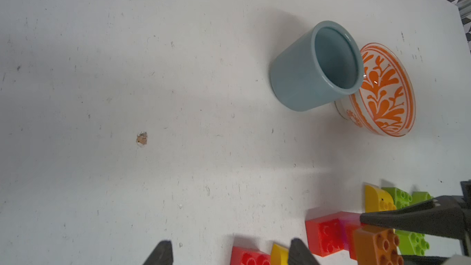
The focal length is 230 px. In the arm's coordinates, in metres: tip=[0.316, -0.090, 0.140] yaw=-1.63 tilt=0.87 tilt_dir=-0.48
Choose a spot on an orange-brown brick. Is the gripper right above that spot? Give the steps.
Orange-brown brick: at (375, 241)
Going straight down, the gripper lands at: (158, 217)
Offset right in the image ≈ 0.175 m
Offset up in the image ≈ -0.020 m
Image right, in the arm's axes = (cos(yaw), sin(yaw)) = (cos(-1.63), sin(-1.63)) = (-0.059, -0.998)
Image up, in the arm's axes = (-sin(yaw), cos(yaw)) = (0.998, -0.059)
Move = offset right × image right + offset up × image up = 0.175 × (-0.059, -0.998) + (-0.020) × (0.998, -0.059) = (-0.030, -0.173) m
Target = tip + move = (0.316, -0.090) + (-0.030, -0.173) = (0.286, -0.263) m
Distance to move = √((-0.030)² + (-0.173)²) = 0.176 m
Lined up (within 0.02 m)? 0.176 ≥ 0.02, so no
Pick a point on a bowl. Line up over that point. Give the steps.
Bowl: at (380, 108)
Going straight down, the gripper lands at: (158, 217)
Offset right in the image ≈ 0.298 m
Offset up in the image ≈ 0.127 m
Image right, in the arm's axes = (cos(yaw), sin(yaw)) = (cos(-1.63), sin(-1.63)) = (-0.059, -0.998)
Image up, in the arm's axes = (-sin(yaw), cos(yaw)) = (0.998, -0.059)
Move = offset right × image right + offset up × image up = 0.298 × (-0.059, -0.998) + 0.127 × (0.998, -0.059) = (0.109, -0.305) m
Target = tip + move = (0.316, -0.090) + (0.109, -0.305) = (0.425, -0.395) m
Distance to move = √(0.109² + (-0.305)²) = 0.324 m
Lined up before moving (within 0.02 m)? 0.324 ≥ 0.02, so no
